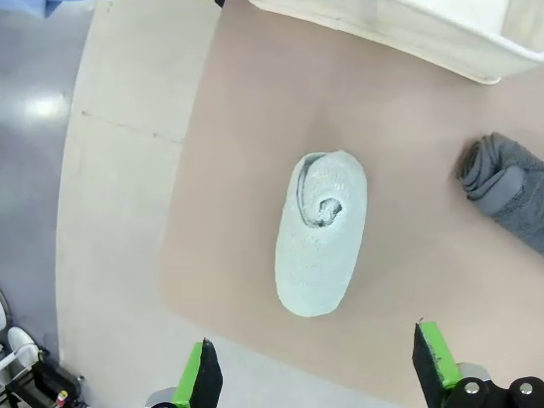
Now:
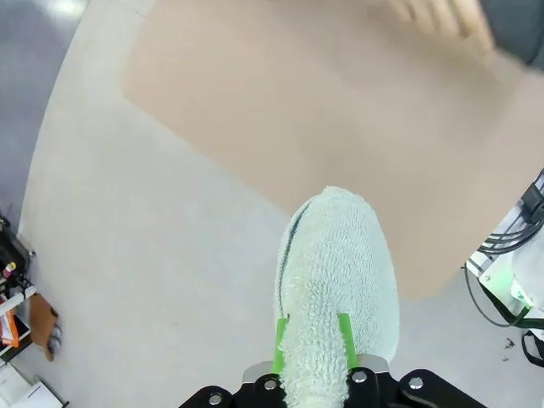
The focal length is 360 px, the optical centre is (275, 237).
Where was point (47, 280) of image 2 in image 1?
[101, 399]
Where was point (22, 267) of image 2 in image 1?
[73, 392]
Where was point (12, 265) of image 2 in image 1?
[63, 393]
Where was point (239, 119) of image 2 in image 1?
[314, 324]
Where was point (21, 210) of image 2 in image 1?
[57, 338]
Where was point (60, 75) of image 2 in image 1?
[60, 202]
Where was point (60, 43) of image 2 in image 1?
[50, 167]
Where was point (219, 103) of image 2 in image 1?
[286, 311]
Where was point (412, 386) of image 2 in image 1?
on the gripper
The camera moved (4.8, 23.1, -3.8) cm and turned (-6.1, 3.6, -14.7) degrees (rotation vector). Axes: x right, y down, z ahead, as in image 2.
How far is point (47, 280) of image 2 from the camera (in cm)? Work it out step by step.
In image 1: (101, 399)
Lens distortion: too large to triangulate
Depth by eye ≈ 207.0 cm
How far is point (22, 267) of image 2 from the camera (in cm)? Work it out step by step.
In image 1: (73, 392)
Lens distortion: too large to triangulate
Depth by eye ≈ 199.2 cm
